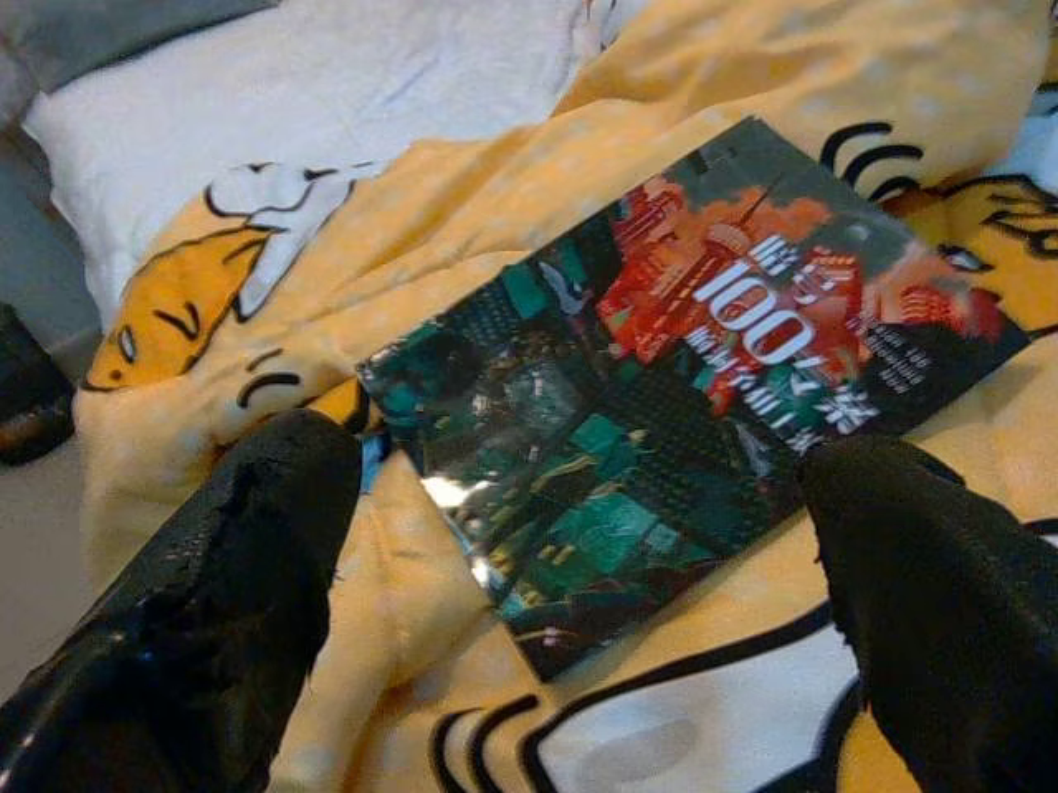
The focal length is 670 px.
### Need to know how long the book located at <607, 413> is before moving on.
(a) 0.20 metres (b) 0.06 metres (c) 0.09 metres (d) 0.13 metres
a

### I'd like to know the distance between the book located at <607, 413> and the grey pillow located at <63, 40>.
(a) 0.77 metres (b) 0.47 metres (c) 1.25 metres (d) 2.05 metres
c

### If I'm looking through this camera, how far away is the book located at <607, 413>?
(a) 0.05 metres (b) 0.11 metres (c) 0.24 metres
c

